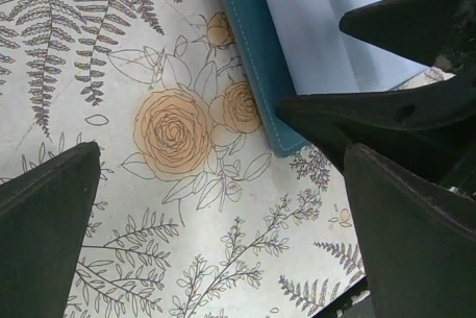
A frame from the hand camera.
Would you say the blue card holder near [247, 10] is less than 6 cm from the gripper's fingertips? Yes or no? no
Is the separation between the floral-printed table covering near [7, 31] and the tool tip below 20 cm? Yes or no? yes
